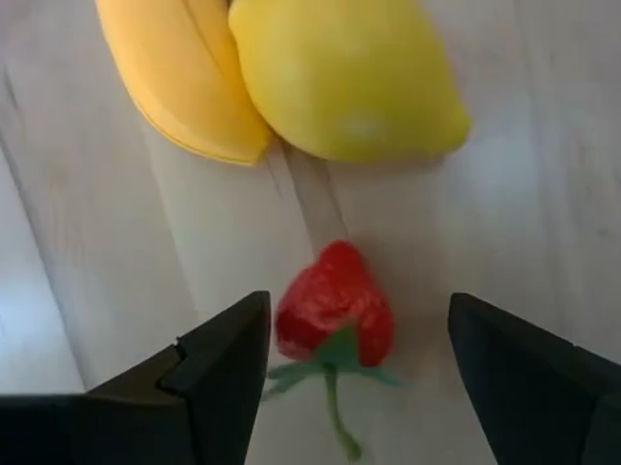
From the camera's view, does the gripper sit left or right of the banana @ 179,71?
right
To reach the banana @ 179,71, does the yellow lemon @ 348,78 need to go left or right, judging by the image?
left
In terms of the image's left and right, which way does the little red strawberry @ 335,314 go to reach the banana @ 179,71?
left
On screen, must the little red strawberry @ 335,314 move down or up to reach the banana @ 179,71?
up
